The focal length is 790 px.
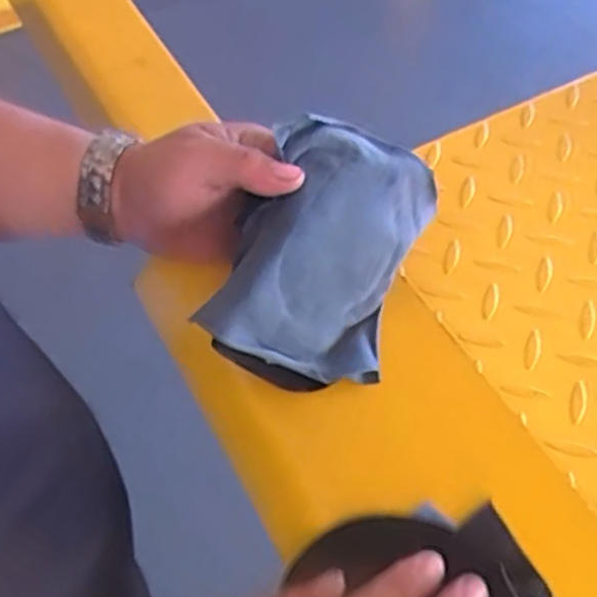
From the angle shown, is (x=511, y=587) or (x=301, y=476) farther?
(x=301, y=476)

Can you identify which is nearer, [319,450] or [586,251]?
[319,450]

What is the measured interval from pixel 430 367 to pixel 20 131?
270mm

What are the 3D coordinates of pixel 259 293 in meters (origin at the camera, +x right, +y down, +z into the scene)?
(-0.020, -0.003, 0.412)

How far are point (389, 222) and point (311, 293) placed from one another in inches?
2.38

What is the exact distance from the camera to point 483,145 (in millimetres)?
575

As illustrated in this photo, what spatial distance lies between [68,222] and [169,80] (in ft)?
0.968

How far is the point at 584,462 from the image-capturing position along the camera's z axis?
0.426 m

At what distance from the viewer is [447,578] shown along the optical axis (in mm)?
372

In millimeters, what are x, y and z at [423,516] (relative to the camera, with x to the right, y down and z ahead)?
(63, 111, 399)

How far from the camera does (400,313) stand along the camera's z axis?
0.460m

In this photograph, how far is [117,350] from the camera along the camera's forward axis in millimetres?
525

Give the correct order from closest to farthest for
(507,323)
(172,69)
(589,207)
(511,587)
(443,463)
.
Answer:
(511,587)
(443,463)
(507,323)
(589,207)
(172,69)

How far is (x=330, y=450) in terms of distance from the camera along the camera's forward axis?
1.454ft

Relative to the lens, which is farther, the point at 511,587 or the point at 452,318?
the point at 452,318

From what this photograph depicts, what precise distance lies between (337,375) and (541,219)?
0.631 feet

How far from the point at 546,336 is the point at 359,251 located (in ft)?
0.434

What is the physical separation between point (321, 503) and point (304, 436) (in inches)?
1.54

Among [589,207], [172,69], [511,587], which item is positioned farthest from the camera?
[172,69]

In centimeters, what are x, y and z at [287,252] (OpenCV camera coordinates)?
(-0.6, -2.4, 41.3)

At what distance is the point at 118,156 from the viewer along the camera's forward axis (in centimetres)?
46.1

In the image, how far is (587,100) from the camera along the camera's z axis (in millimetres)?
598

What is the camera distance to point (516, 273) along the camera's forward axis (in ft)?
1.655
